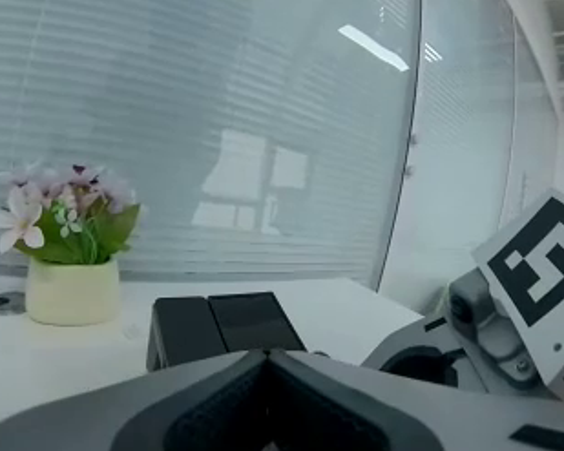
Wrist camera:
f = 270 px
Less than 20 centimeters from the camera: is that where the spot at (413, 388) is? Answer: Yep
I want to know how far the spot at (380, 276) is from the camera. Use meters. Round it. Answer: Approximately 0.82 meters
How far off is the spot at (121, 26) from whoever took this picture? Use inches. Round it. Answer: Approximately 14 inches
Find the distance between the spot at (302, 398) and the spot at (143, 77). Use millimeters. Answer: Approximately 500 millimeters
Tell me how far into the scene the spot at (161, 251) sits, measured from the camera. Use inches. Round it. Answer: Approximately 19 inches
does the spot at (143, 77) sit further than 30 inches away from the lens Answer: Nope
